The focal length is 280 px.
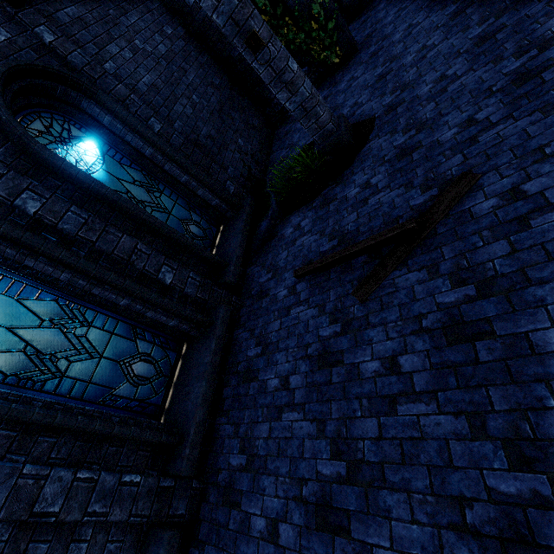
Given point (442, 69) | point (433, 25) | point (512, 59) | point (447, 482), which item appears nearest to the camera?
point (447, 482)

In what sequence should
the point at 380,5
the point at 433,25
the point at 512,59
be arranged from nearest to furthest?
the point at 512,59 < the point at 433,25 < the point at 380,5

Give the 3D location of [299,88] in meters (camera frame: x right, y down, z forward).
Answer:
(0.38, -3.20, 4.71)

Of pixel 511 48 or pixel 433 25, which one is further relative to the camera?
pixel 433 25

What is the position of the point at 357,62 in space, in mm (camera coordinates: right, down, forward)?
(2165, -5731, 7410)

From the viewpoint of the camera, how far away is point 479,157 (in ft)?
10.8

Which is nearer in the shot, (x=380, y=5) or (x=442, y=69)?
(x=442, y=69)

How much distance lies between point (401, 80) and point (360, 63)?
2568mm

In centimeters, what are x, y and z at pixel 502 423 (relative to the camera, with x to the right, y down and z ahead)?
(167, 109, 205)

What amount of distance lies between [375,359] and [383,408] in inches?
19.2

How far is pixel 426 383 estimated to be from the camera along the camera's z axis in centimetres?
254

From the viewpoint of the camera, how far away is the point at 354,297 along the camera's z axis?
143 inches

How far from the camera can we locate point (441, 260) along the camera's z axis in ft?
9.89

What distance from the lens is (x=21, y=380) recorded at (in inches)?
129

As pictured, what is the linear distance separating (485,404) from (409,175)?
10.1ft

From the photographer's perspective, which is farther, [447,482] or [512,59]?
[512,59]

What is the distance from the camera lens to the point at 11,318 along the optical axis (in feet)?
11.2

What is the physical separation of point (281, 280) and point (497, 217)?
10.3 ft

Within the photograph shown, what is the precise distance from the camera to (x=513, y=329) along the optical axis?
228cm

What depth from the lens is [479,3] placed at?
15.8 ft

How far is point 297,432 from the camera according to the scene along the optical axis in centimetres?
325

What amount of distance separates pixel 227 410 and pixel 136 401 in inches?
52.6

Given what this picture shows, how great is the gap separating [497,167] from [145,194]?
555 centimetres
